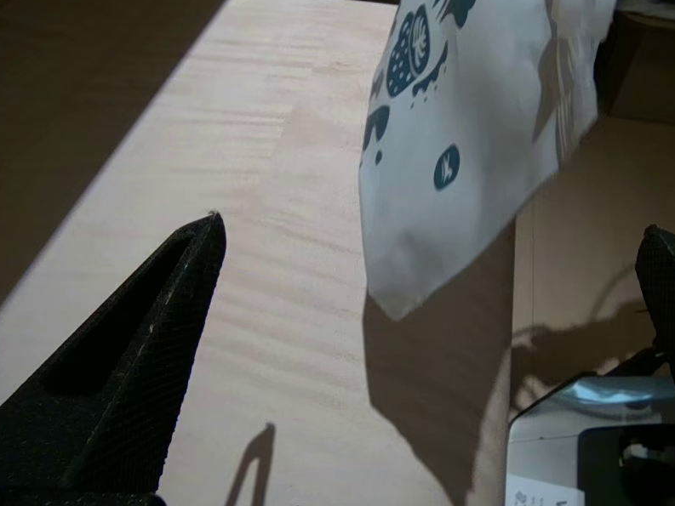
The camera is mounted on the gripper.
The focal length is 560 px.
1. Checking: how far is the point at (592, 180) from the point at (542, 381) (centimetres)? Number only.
57.1
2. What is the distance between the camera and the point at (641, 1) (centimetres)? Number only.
116.7
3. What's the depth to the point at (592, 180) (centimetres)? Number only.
129.3
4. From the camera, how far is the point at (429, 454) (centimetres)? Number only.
19.5
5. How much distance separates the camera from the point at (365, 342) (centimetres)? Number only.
22.4
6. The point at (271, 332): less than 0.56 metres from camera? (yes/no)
Yes
